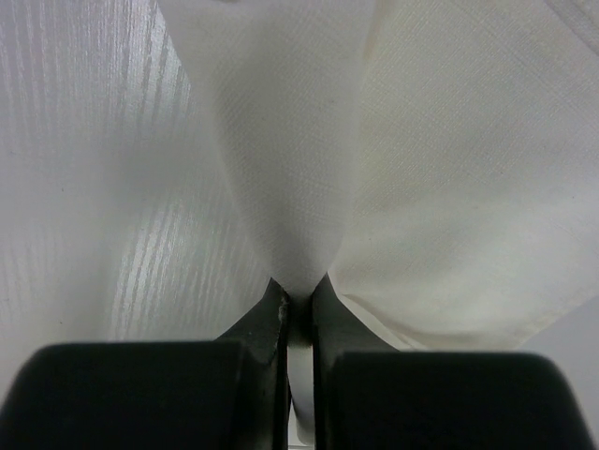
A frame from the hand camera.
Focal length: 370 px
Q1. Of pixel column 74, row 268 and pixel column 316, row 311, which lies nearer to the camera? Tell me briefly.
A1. Going with pixel column 316, row 311.

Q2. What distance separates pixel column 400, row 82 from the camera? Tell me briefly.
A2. Looks like 0.119m.

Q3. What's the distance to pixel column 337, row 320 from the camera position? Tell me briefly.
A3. Roughly 0.091m from the viewpoint.

